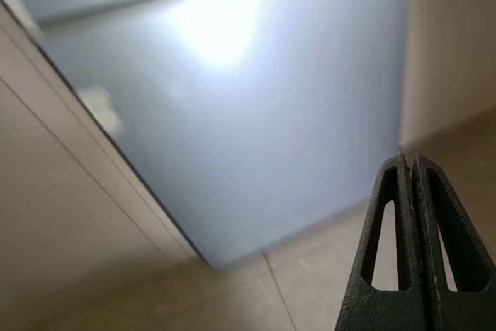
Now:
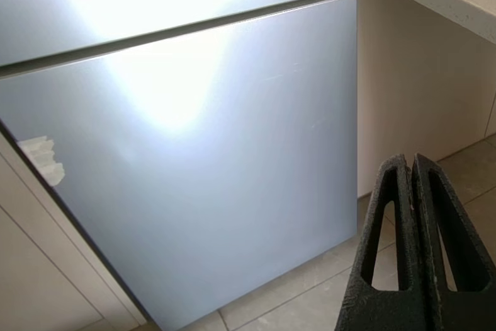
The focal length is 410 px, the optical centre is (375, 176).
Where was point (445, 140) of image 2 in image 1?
[494, 92]
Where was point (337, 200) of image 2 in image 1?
[379, 151]
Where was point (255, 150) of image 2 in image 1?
[298, 101]
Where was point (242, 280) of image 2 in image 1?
[284, 223]
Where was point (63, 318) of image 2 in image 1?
[124, 248]
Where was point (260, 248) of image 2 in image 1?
[301, 195]
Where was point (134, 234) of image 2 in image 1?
[184, 179]
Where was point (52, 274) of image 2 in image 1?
[113, 210]
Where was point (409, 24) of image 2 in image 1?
out of view
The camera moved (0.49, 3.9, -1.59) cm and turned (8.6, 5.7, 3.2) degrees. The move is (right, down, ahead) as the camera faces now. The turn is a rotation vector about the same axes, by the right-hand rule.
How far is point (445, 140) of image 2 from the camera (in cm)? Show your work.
Same point in image 1: (494, 92)
Lens distortion: small
Without the rotation = (494, 92) rotated by (-8.6, -5.7, -3.2) degrees = (446, 151)
Shift in y = 151 - 140 = 11 px
Pixels from centre = 151 - 176 = -25 px
Depth = (focal length * move down - pixels from centre * move ahead) / shift = (410 * 3.9 - (-25) * (-1.59)) / 11 = (1599 - 39.75) / 11 = 1559.25 / 11 = 141.8 cm
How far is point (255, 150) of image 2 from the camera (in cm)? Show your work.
Same point in image 1: (298, 101)
Lens distortion: small
Without the rotation = (298, 101) rotated by (-8.6, -5.7, -3.2) degrees = (254, 168)
Shift in y = 168 - 150 = 18 px
Pixels from centre = 168 - 176 = -8 px
Depth = (focal length * move down - pixels from centre * move ahead) / shift = (410 * 3.9 - (-8) * (-1.59)) / 18 = (1599 - 12.72) / 18 = 1586.28 / 18 = 88.1 cm
